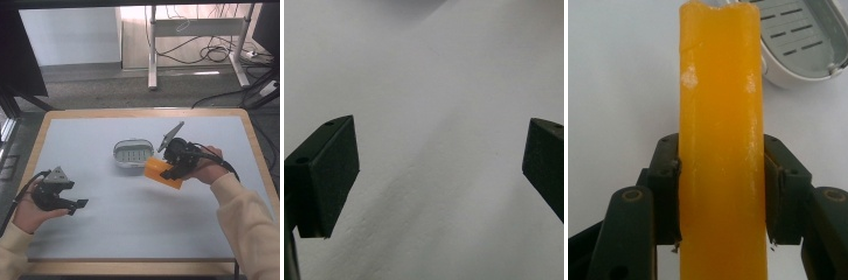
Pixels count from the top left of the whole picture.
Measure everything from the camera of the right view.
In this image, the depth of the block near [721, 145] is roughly 0.084m.
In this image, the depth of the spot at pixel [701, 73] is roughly 0.086m.
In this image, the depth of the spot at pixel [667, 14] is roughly 0.230m.
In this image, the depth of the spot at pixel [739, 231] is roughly 0.081m.
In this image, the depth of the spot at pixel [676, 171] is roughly 0.078m.
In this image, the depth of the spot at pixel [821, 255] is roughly 0.064m.
